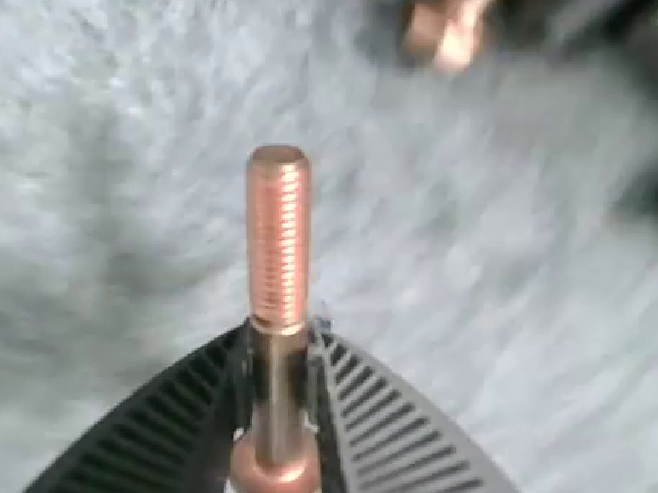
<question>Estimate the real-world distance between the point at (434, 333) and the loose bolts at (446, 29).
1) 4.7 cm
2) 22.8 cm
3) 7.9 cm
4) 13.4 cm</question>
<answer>3) 7.9 cm</answer>
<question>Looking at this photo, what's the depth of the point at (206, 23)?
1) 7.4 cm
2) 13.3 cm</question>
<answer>2) 13.3 cm</answer>
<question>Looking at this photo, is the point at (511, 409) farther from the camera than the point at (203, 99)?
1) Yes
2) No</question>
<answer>1) Yes</answer>
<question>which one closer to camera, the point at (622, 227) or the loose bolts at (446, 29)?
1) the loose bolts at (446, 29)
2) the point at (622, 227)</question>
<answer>1) the loose bolts at (446, 29)</answer>
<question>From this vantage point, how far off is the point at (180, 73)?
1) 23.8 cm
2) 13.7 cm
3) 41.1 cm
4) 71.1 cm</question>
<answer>2) 13.7 cm</answer>
